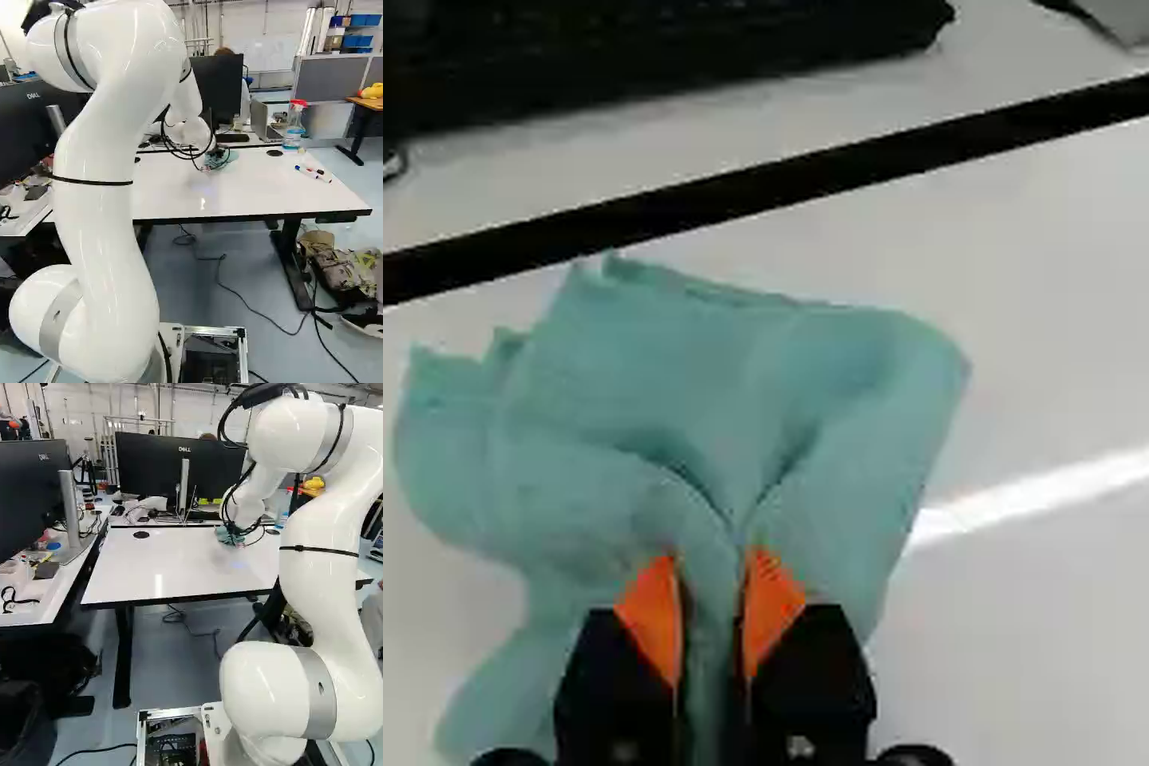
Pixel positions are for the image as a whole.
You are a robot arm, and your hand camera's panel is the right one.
Let me know the depth of pixel x=716, y=162. Answer in centimetres.

roughly 36 centimeters

Could you check which is nearer to the camera, pixel x=896, y=644 or the keyboard located at x=509, y=43?

pixel x=896, y=644

What's the distance to pixel x=1004, y=453 from the camera position? Answer in centimetres.

roughly 27 centimeters

Distance from camera: which is greater, pixel x=1138, y=761 or pixel x=743, y=507?

pixel x=1138, y=761

What's the distance to the towel located at x=654, y=390 from the camera position? Answer in centimetres.

roughly 19 centimeters

Tell me the distance between the camera and pixel x=708, y=22. Answer in centimetres.

roughly 38 centimeters

How far away does pixel x=961, y=318 sit from the point where this was shot? Answer in centimetres.

roughly 31 centimeters

distance from pixel x=1138, y=761 to pixel x=1004, y=453? Answer in centimetres.

roughly 11 centimeters

